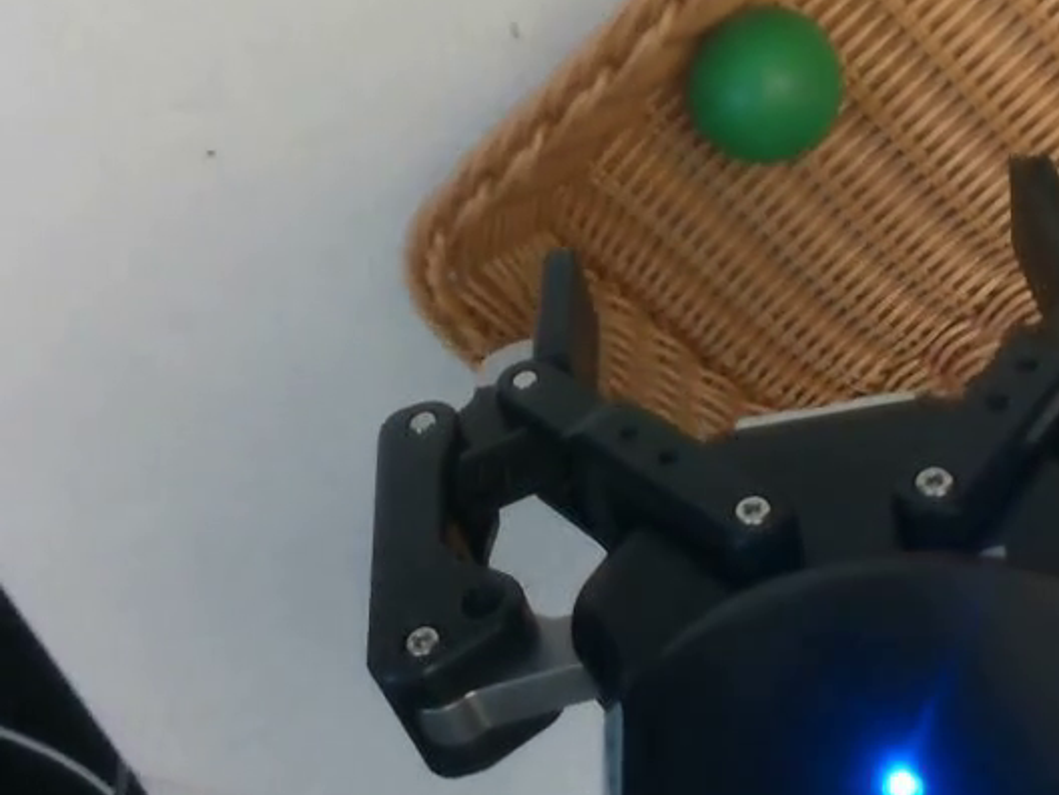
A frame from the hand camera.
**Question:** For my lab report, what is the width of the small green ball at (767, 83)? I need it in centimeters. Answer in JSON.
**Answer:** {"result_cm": 4.4}

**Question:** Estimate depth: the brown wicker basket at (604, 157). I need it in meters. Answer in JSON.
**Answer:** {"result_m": 0.389}

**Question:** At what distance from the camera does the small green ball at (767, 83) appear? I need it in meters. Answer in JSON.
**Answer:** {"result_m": 0.330}

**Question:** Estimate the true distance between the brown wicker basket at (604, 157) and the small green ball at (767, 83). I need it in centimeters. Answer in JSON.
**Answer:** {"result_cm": 7.6}

